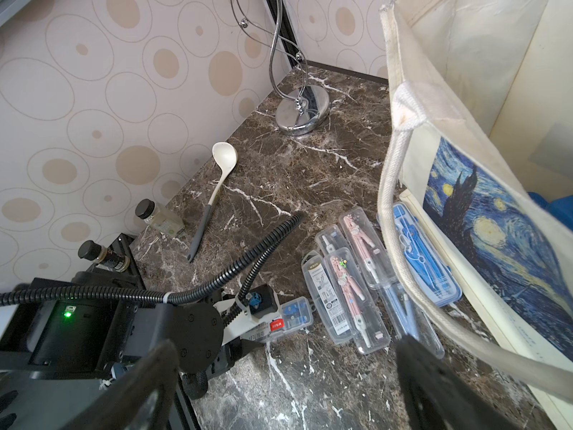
To line the gripper up with the barcode label located at (330, 300), it needs to move 68 millimeters right.
To line the gripper up with the blue-lidded case located at (433, 276), it needs to move 206 millimeters right.
The remaining forward travel before the fingers are even with the blue-lidded case located at (433, 276) is 204 millimeters.
